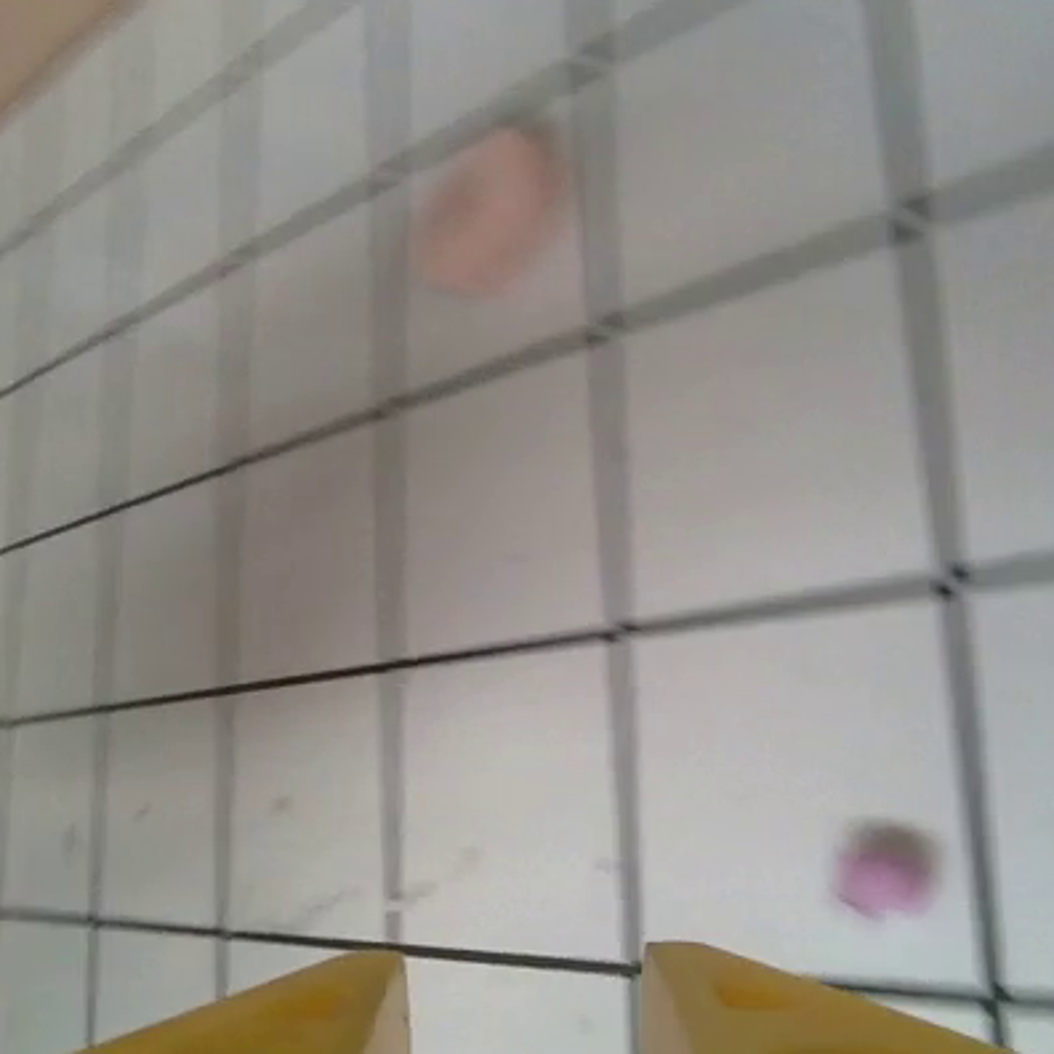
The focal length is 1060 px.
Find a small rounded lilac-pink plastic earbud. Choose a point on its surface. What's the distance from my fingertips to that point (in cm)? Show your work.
Where the fingertips would meet: pixel (525, 1000), depth ≈ 9.3 cm
Small rounded lilac-pink plastic earbud: pixel (890, 855), depth ≈ 26.4 cm
Forward = object depth − fingertip depth = 26.4 − 9.3 = 17.1 cm
Right of the fingertips ≈ 9.6 cm
Down from the fingertips ≈ 2.7 cm
Distance = √(forward² + right² + down²) = √(17.1² + 9.6² + 2.7²) = 19.8 cm
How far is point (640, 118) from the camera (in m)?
0.345
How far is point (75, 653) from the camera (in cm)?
53.5
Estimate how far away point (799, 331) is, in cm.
29.8
